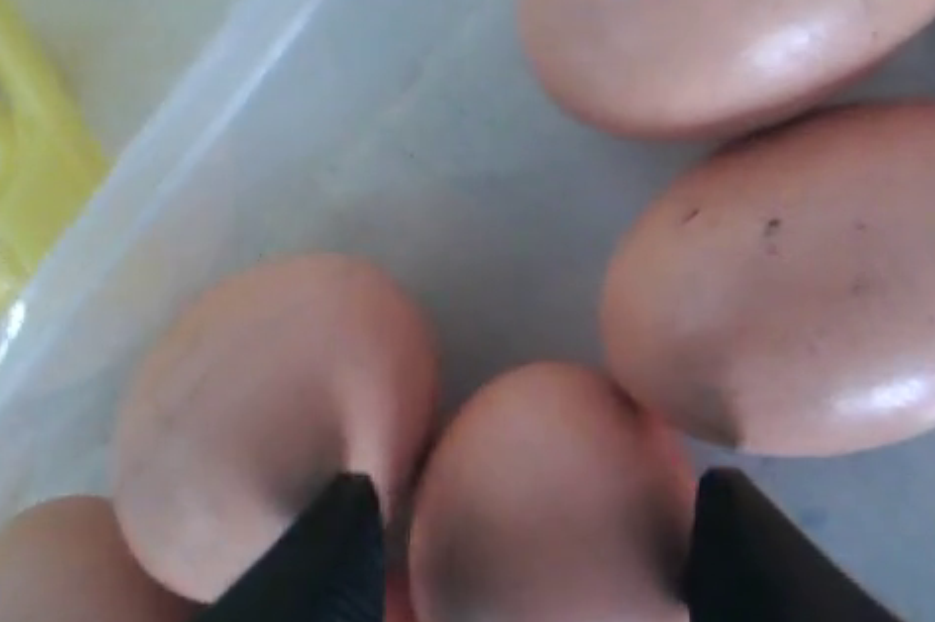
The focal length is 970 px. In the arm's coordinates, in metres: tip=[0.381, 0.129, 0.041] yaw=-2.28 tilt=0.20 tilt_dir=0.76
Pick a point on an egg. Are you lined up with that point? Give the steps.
Egg: at (850, 278)
Where the gripper would land: (537, 541)
Offset right in the image ≈ 0.033 m
Offset up in the image ≈ 0.036 m
Image right, in the arm's axes = (cos(yaw), sin(yaw)) = (cos(-2.28), sin(-2.28)) = (-0.651, -0.759)
Image up, in the arm's axes = (-sin(yaw), cos(yaw)) = (0.759, -0.651)
Move = offset right * image right + offset up * image up = 0.033 * (-0.651, -0.759) + 0.036 * (0.759, -0.651) = (0.006, -0.048) m
Target = tip + move = (0.381, 0.129) + (0.006, -0.048) = (0.387, 0.081) m
Distance to move = sqrt(0.006^2 + (-0.048)^2) = 0.048 m
Lined up (within 0.02 m)? 0.048 >= 0.02, so no
